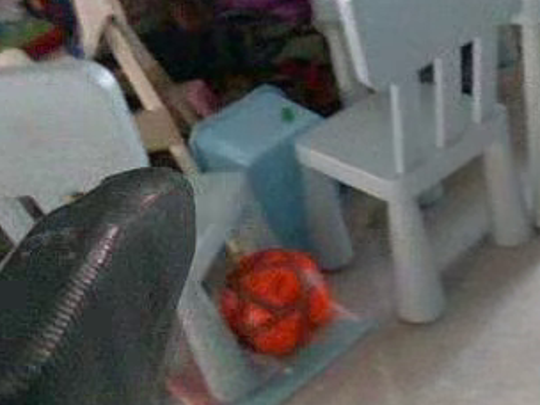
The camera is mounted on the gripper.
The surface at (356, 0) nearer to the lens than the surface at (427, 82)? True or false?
True.
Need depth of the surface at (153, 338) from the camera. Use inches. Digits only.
3.6
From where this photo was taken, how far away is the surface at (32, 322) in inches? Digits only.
2.6
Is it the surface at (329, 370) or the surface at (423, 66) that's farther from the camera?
surface at (329, 370)
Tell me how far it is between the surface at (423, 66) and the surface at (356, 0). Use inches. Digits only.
7.0
